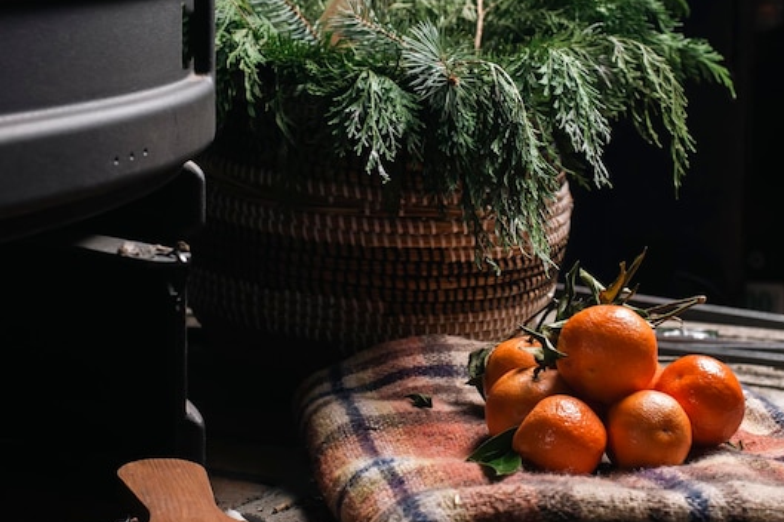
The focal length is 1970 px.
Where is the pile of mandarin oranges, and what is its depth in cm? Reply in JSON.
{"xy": [605, 396], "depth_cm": 129.7}
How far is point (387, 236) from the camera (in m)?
1.509
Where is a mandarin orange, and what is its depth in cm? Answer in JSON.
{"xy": [606, 352], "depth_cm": 128.3}
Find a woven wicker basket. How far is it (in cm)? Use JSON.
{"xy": [351, 263], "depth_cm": 152.1}
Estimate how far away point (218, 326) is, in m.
1.602
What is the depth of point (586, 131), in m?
1.453
